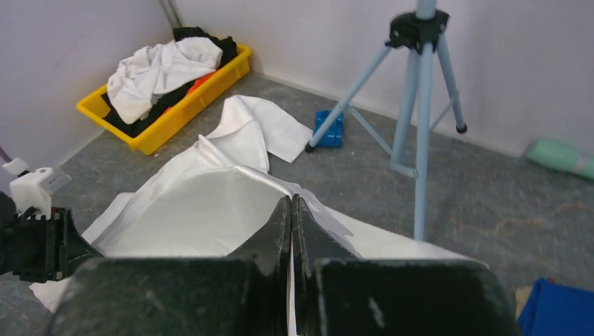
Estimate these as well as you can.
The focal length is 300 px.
How long is the white cloth at pixel (x=164, y=66) please (centimeters)? Format: JSON
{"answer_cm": 28.1}
Looking at this photo, what's the depth of the yellow bin (centimeters)? Format: JSON
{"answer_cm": 72.1}
What is the depth value of the white cloth at pixel (x=164, y=66) (centimeters)? Format: JSON
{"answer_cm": 75.0}
